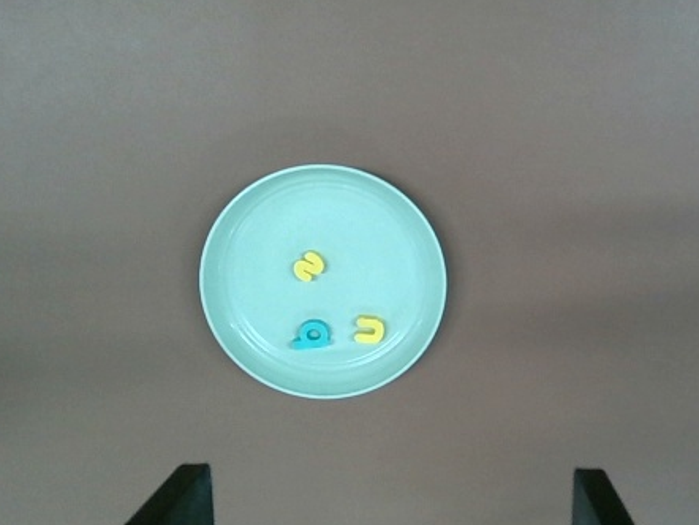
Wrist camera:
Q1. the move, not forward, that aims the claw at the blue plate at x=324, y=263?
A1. left 8.1 cm / up 1.5 cm

